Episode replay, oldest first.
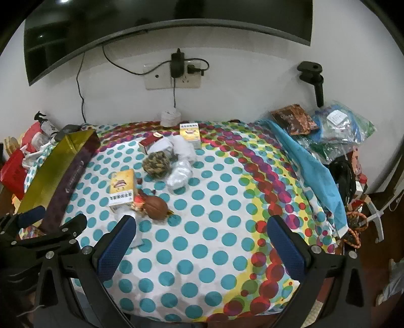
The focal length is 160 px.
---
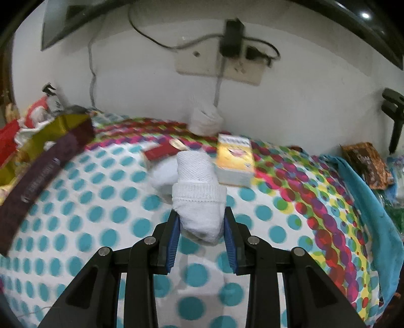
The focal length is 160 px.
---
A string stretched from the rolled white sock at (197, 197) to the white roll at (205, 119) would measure 201 mm.
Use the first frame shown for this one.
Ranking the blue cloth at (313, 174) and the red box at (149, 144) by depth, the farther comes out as the red box.
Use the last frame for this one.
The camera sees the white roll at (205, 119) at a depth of 274 mm.
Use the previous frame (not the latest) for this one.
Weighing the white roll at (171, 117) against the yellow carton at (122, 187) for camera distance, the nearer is the yellow carton.
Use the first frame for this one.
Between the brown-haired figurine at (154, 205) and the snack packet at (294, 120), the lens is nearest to the brown-haired figurine.
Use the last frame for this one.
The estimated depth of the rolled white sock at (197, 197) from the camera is 108 mm.
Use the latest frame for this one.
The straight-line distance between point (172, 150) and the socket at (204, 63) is 190 mm.
